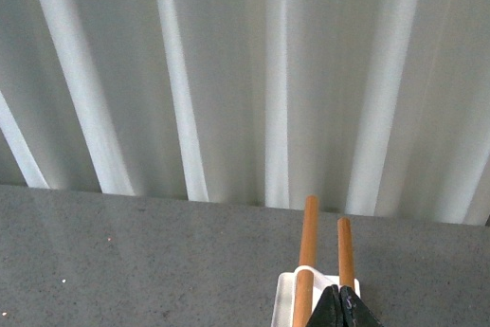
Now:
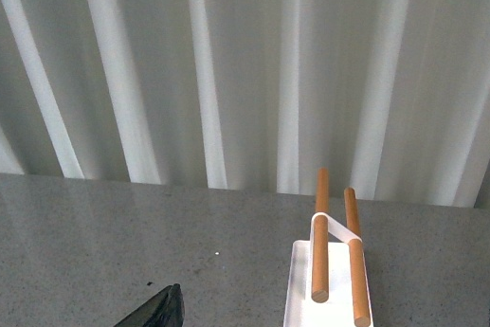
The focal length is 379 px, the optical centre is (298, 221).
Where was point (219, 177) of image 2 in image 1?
[199, 189]
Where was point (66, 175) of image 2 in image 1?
[29, 184]
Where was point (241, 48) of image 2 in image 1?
[219, 44]
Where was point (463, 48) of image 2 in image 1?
[484, 46]
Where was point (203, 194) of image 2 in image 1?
[181, 209]
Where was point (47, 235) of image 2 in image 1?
out of view
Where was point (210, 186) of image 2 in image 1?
[190, 198]
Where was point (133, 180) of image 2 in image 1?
[104, 190]
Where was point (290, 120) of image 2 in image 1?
[278, 128]
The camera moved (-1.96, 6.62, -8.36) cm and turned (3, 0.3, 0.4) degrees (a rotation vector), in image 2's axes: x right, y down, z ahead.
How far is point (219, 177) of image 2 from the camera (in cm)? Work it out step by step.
Match in image 1: (199, 189)
Lens distortion: small
Without the rotation = (199, 189) rotated by (-3, -0.3, -0.4) degrees = (197, 210)
Parallax in y = 210 - 177 = 33 px
Pixels from centre = 210 - 221 = -11 px
Depth = (focal length · move down - pixels from centre · move ahead) / parallax = (379 · 6.62 - (-11) · (-8.36)) / 33 = (2508.98 - 91.96) / 33 = 2417.02 / 33 = 73.2 cm
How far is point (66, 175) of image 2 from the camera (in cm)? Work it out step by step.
Match in image 1: (29, 184)
Lens distortion: small
Without the rotation = (29, 184) rotated by (-3, -0.3, -0.4) degrees = (27, 206)
Parallax in x = 27 - 66 = -39 px
Pixels from centre = 27 - 298 = -271 px
Depth = (focal length · move right - pixels from centre · move ahead) / parallax = (379 · (-1.96) - (-271) · (-8.36)) / (-39) = (-742.84 - 2265.56) / (-39) = -3008.4 / (-39) = 77.1 cm
